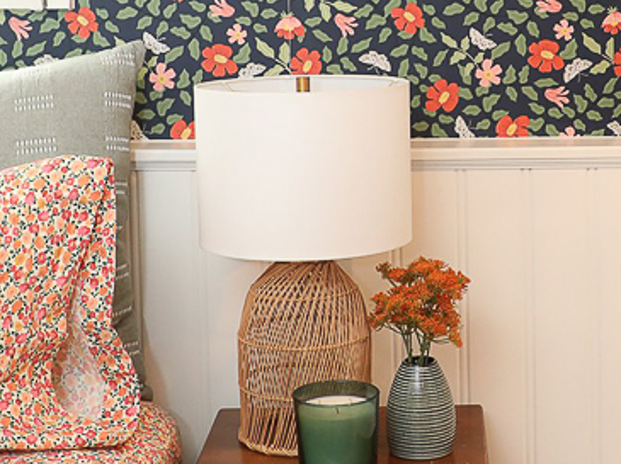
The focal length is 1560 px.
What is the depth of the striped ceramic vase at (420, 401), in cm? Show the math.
Edge pixels: (420, 356), (420, 460)
Actual span ~ 16.3 cm
Span in the image = 460 - 356 = 104 px
Distance = focal length * actual span / span in the image = 1560 * 16.3 / 104 = 244.5 cm
